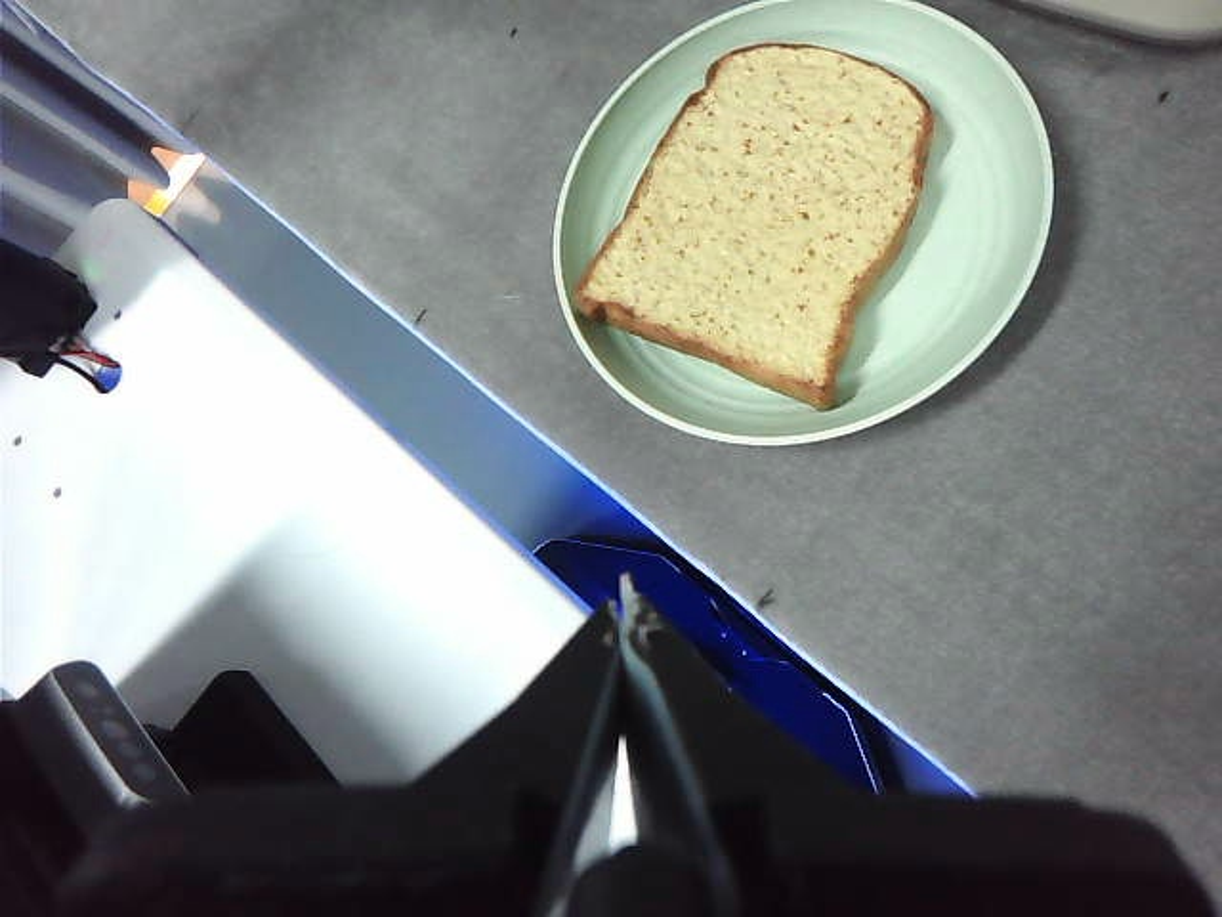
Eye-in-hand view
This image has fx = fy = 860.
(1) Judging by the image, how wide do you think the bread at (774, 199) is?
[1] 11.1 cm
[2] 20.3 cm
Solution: [1] 11.1 cm
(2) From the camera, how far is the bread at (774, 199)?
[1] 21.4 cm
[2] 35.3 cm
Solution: [2] 35.3 cm
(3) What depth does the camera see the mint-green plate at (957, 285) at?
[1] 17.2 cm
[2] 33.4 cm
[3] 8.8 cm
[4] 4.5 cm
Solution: [2] 33.4 cm
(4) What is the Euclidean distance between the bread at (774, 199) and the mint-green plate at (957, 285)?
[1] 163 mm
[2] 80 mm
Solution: [2] 80 mm
